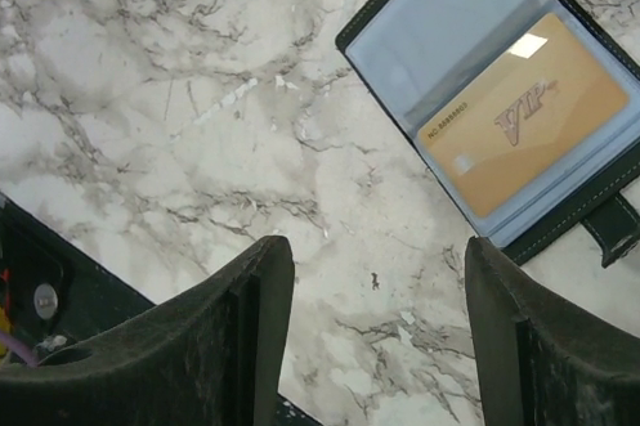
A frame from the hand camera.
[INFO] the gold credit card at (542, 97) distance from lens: 24.9 centimetres
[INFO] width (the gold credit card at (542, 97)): 5.3 centimetres
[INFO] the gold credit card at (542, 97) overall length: 8.4 centimetres
